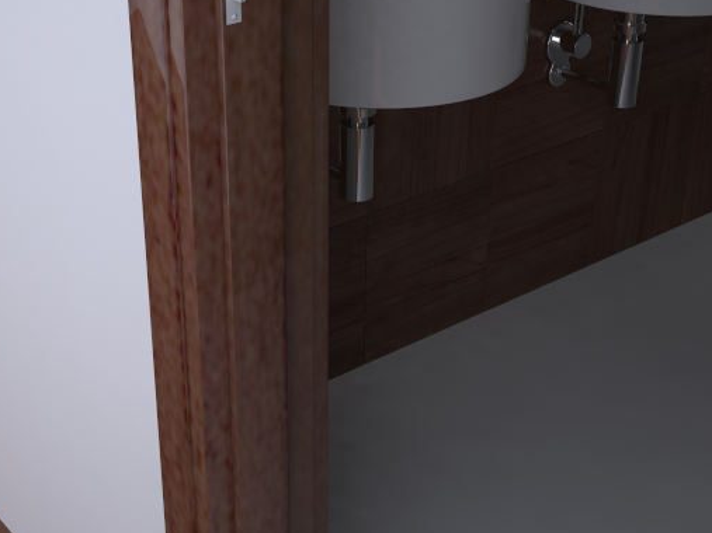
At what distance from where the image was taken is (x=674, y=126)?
9.03ft

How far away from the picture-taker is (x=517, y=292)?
2606mm

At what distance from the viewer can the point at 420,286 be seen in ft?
7.86

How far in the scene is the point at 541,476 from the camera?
6.87ft

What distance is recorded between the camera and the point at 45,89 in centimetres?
134

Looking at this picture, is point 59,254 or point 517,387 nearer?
point 59,254

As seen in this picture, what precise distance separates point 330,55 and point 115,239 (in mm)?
439

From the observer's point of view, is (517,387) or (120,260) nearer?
(120,260)

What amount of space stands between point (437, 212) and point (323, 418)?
1.08 m

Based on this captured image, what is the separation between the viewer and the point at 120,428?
146 centimetres

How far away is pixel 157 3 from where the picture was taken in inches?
39.4

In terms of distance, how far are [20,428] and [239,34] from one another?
923mm

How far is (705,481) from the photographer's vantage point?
2092mm

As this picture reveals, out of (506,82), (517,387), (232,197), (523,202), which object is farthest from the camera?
(523,202)

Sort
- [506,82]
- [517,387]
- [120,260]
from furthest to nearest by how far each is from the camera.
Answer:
[517,387], [506,82], [120,260]

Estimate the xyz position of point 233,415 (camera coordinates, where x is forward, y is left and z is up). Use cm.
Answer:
(119, 12, -14)

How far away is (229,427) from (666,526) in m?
1.02

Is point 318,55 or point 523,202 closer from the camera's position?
point 318,55

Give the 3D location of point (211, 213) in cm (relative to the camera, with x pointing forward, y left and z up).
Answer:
(108, 13, 5)

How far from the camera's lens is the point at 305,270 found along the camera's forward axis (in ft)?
3.98

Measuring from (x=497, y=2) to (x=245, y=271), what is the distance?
0.67 metres

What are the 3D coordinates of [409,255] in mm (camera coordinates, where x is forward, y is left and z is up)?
(2340, -98, 20)

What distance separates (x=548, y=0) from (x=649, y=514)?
0.94 metres
